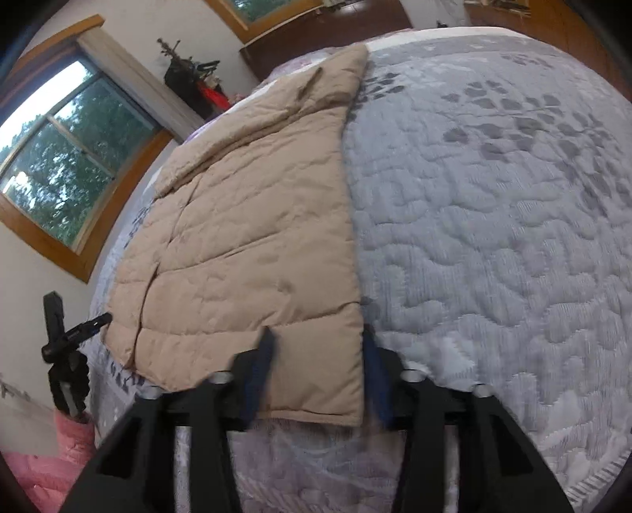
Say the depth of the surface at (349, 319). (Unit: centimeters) 11.2 cm
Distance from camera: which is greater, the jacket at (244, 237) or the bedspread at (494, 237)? the jacket
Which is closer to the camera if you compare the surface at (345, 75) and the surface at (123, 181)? the surface at (345, 75)
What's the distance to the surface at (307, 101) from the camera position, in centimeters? 24.1 cm
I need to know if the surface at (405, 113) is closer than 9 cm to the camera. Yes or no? no
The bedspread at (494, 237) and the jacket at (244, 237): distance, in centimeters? 17.1 cm
